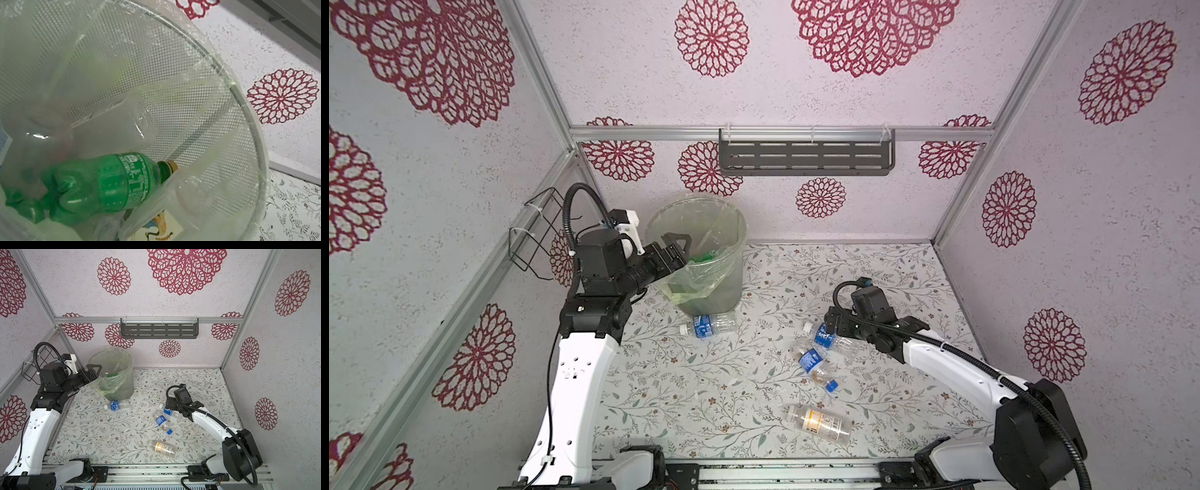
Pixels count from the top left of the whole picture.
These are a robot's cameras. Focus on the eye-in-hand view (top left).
[INFO] the spot at pixel (212, 109) ↔ the green bottle at (101, 188) distance (centimeters): 14.8
[INFO] the spot at pixel (61, 172) ↔ the spot at pixel (198, 143) distance (centimeters): 15.5
[INFO] the spot at pixel (21, 155) ↔ the spot at pixel (310, 76) distance (centimeters): 51.4
